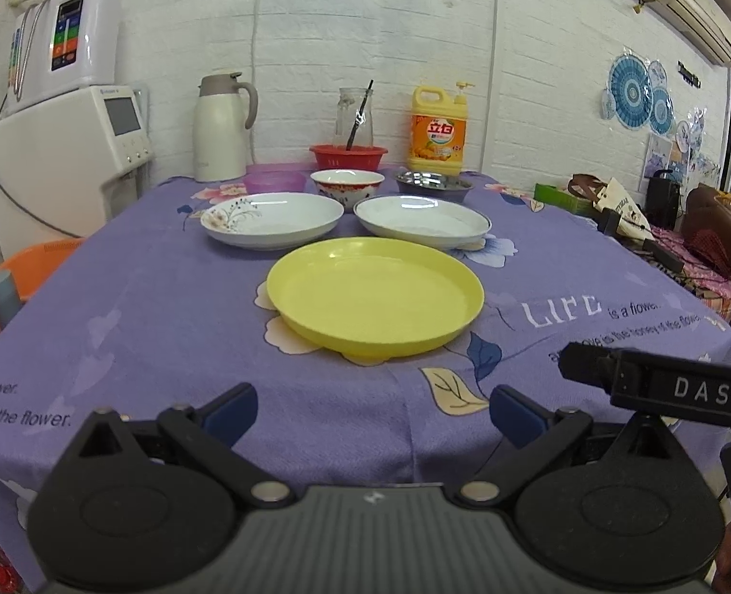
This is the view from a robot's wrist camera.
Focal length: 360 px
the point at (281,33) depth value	709 mm.
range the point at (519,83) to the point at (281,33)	705 mm.
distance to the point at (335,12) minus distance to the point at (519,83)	-174 mm.
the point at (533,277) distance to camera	365 mm.
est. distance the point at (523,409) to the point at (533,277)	297 mm.
